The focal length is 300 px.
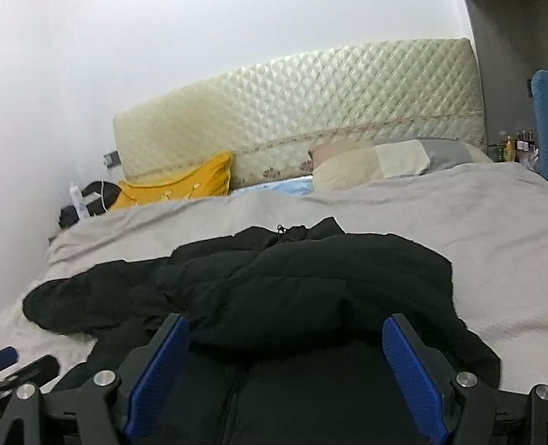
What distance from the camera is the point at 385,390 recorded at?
0.241m

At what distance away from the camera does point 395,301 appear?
11.00 inches

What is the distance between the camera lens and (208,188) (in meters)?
1.151

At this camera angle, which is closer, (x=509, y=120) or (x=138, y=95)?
(x=509, y=120)

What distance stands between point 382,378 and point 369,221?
0.457 meters

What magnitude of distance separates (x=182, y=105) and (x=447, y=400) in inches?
56.12

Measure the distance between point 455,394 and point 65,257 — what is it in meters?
1.177

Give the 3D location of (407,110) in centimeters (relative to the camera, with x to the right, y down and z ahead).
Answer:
(54.0, -46.4, 108.7)

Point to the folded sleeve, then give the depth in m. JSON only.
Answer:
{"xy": [312, 287], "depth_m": 0.303}

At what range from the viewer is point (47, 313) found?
1.745 ft

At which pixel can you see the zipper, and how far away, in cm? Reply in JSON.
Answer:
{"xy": [224, 433], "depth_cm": 23.8}

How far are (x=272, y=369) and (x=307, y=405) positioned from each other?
0.212 feet

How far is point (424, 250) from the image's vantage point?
35.8 cm

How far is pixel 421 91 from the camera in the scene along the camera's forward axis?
1.045 metres

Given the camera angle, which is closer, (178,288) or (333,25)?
(178,288)

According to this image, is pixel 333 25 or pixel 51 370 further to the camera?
pixel 333 25

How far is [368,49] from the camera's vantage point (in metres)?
1.035

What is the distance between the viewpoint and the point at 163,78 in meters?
1.310

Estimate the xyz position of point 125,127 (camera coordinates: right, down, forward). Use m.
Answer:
(-0.757, -0.490, 1.359)
